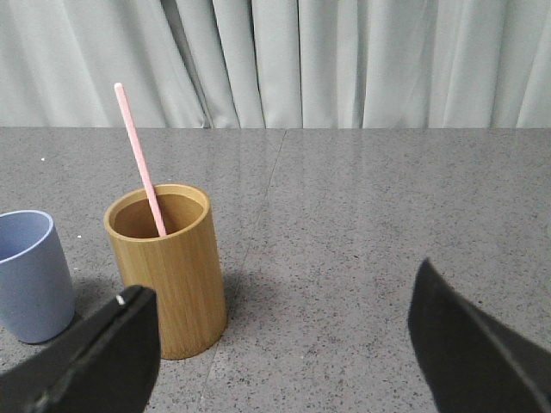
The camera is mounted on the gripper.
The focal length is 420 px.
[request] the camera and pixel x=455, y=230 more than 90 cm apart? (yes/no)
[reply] no
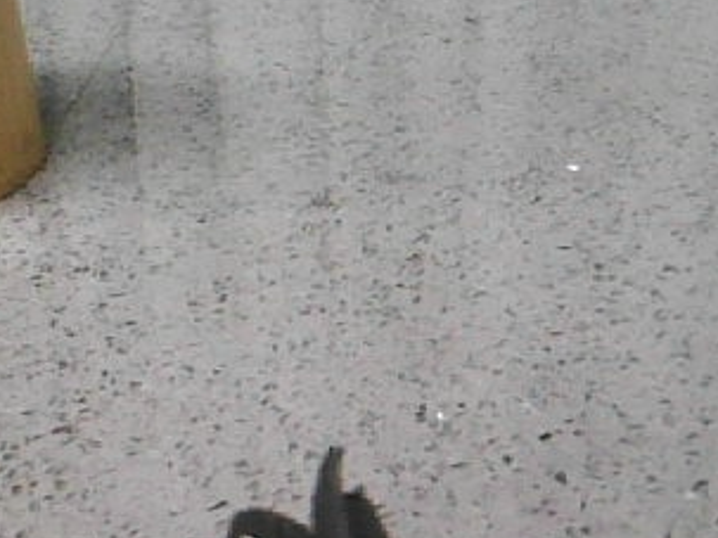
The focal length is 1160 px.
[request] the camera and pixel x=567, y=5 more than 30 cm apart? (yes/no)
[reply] yes
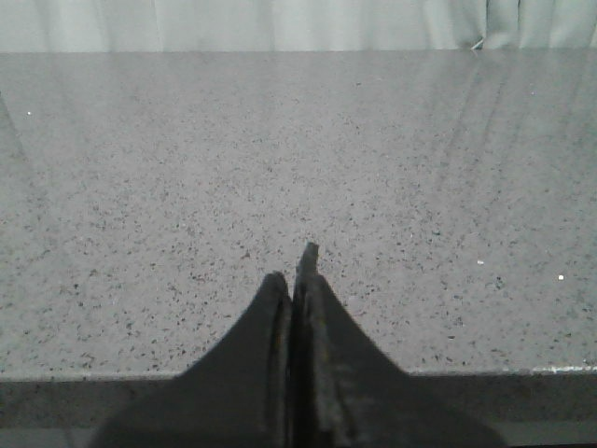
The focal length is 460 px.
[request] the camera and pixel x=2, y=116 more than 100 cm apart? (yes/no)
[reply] no
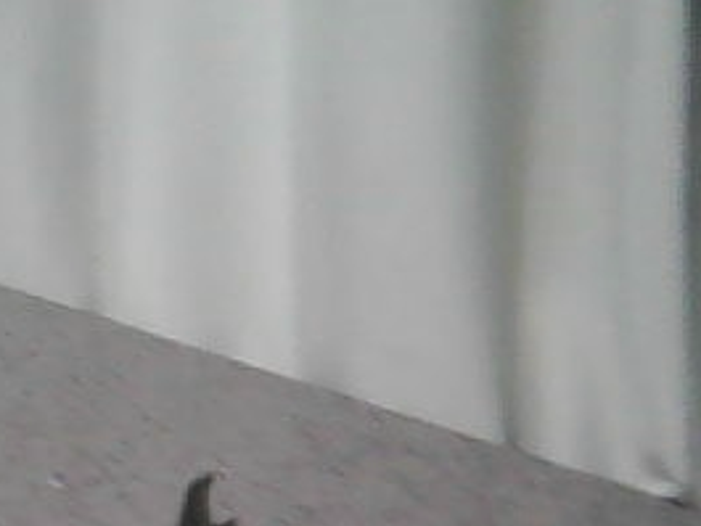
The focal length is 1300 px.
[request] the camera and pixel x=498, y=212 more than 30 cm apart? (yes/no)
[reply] yes
